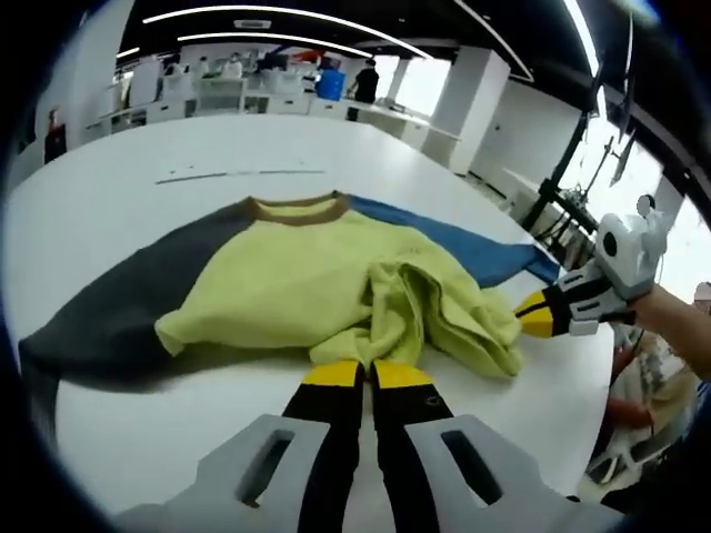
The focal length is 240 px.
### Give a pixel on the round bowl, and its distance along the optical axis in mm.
not in view

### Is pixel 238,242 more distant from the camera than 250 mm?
no

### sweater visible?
yes

